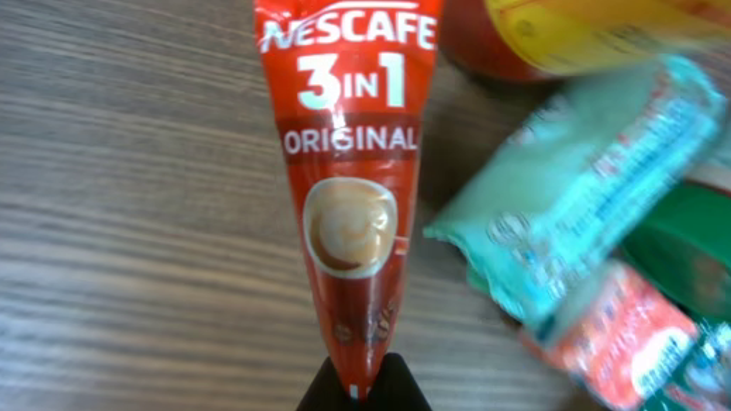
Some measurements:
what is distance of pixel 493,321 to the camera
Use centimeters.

21.4 centimeters

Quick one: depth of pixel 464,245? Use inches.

6.6 inches

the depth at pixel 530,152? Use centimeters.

16.9 centimeters

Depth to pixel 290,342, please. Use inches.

7.5 inches

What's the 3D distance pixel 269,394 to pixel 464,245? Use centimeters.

10.5 centimeters

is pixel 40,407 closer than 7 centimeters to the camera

no

